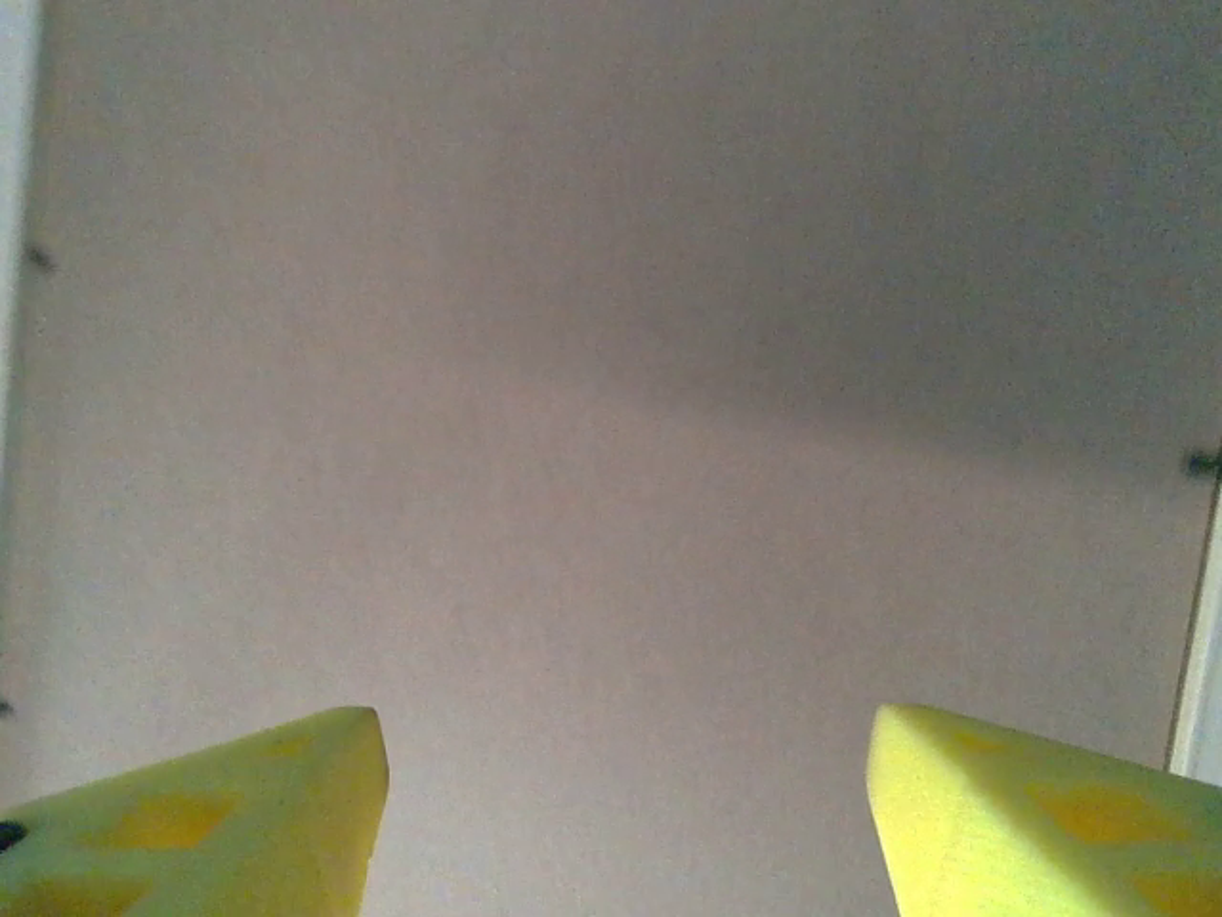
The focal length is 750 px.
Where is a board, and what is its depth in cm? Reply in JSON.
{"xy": [611, 344], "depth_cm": 19.8}
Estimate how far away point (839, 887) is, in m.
0.188
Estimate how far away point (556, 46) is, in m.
0.200
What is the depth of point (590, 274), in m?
0.199
